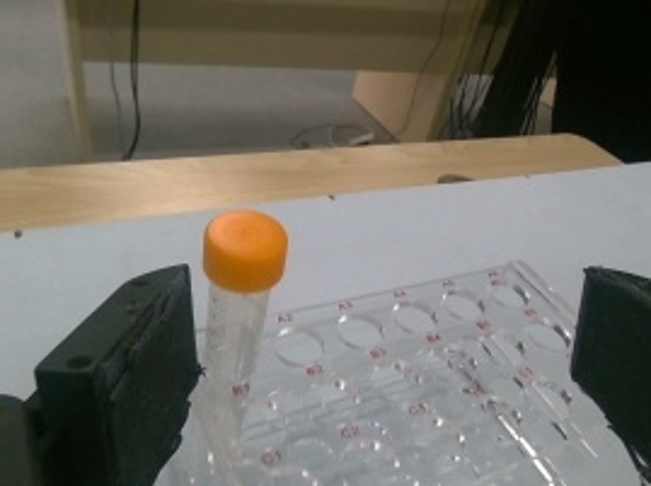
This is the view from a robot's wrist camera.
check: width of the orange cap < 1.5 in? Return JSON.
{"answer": true}
